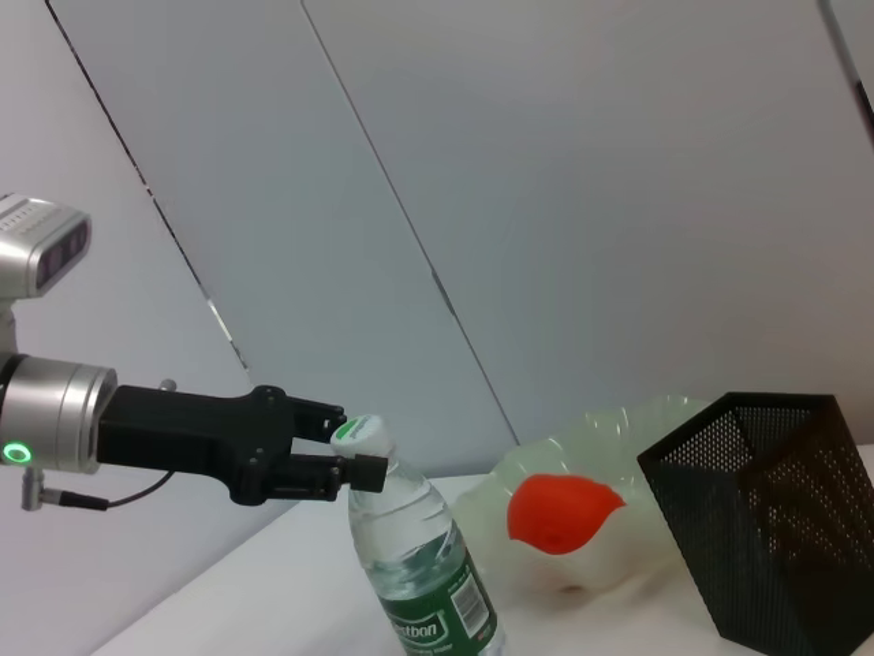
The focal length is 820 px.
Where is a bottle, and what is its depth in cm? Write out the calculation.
Pixel: (414, 556)
Opposite edges: (362, 565), (455, 524)
Size in pixels = sqrt((455 - 362)^2 + (565 - 524)^2) = 102 px
Actual size: about 6.1 cm
Distance from the camera = focal length * actual size / size in pixels = 820 * 6.1 / 102 = 49.0 cm
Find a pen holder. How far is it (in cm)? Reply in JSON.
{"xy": [759, 484], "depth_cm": 37.2}
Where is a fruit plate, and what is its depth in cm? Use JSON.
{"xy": [598, 450], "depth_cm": 67.8}
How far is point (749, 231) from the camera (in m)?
0.579
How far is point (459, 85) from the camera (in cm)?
68.0
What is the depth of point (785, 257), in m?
0.571
